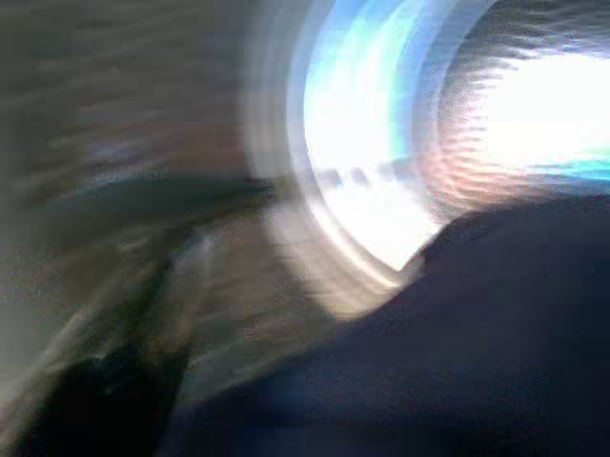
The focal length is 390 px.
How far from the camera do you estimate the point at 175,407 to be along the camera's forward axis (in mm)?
68

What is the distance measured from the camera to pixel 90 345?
0.060 meters

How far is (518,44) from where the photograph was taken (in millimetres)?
385

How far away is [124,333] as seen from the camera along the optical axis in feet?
0.206

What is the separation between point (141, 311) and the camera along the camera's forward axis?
6.6cm
